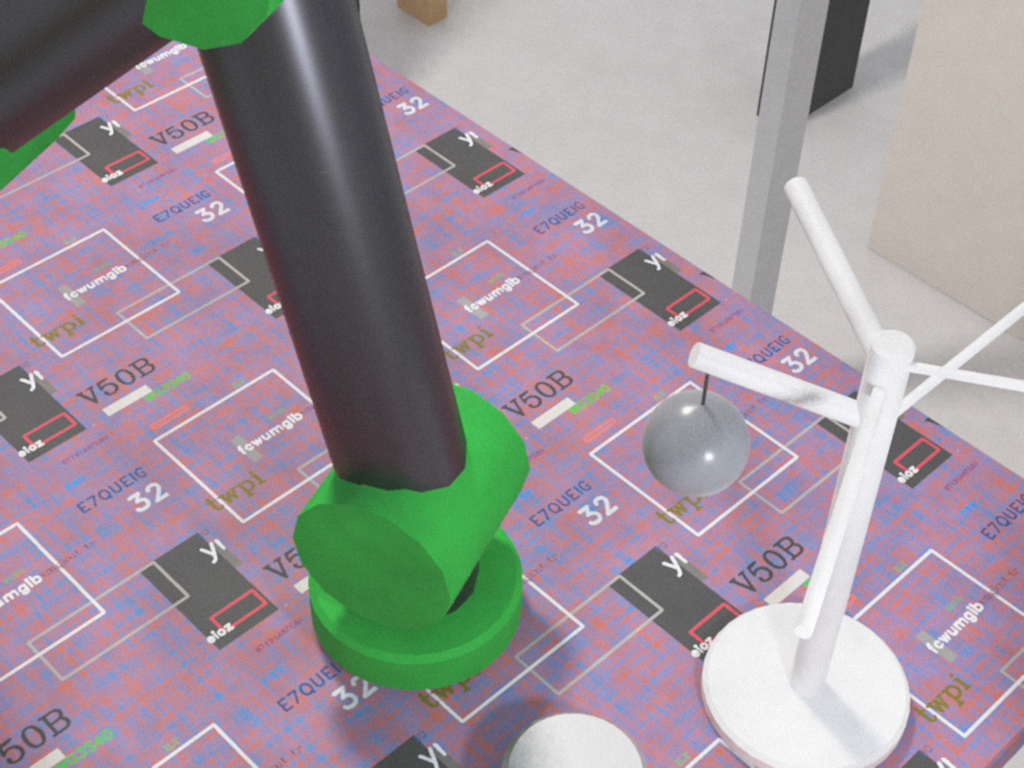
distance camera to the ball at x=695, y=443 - 857 millimeters.
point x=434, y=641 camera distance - 1022 millimeters.
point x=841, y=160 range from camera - 2926 millimeters.
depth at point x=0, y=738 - 1006 millimeters.
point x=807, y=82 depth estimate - 2133 millimeters.
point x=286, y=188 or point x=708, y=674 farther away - Point x=708, y=674.
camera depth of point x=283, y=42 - 772 millimeters.
